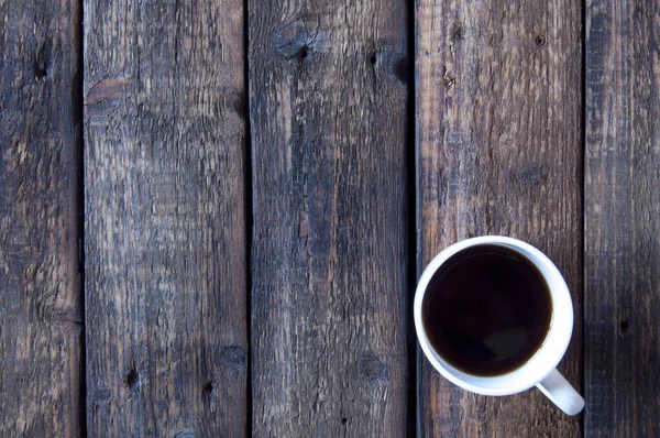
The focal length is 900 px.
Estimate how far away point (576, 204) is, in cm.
53.8
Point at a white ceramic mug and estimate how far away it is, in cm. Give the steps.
Pixel: (538, 361)
Opposite edges: (446, 249), (575, 414)
Size in pixels = sqrt((575 - 446)^2 + (414 - 249)^2) = 209 px
Actual size: about 11.4 cm
Distance = focal length * actual size / size in pixels = 900 * 11.4 / 209 = 49.1 cm
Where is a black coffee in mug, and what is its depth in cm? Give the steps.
Pixel: (487, 310)
Opposite edges: (461, 370), (514, 250)
Size in pixels = sqrt((514 - 461)^2 + (370 - 250)^2) = 131 px
Actual size: about 7.5 cm
Distance = focal length * actual size / size in pixels = 900 * 7.5 / 131 = 51.5 cm
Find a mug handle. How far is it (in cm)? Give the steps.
Pixel: (561, 393)
Opposite edges: (546, 378), (580, 411)
Size in pixels = sqrt((580 - 546)^2 + (411 - 378)^2) = 47 px
Actual size: about 2.6 cm
Distance = focal length * actual size / size in pixels = 900 * 2.6 / 47 = 49.8 cm
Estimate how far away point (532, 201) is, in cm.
53.8
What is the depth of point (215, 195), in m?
0.544
